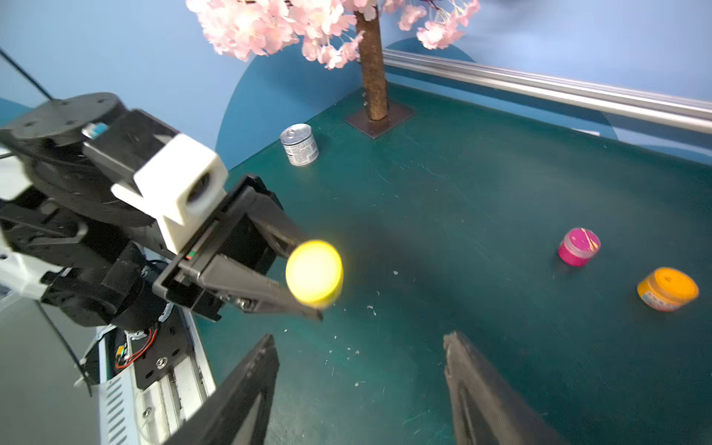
point (121,337) depth (from camera) = 38.6cm
farther from viewpoint point (489,49) vs point (187,294) = point (489,49)
distance from camera to point (97,25) = 43.9cm
point (572,159) depth estimate = 46.2cm
estimated depth of point (610,95) = 43.6cm
point (330,64) depth = 40.6cm
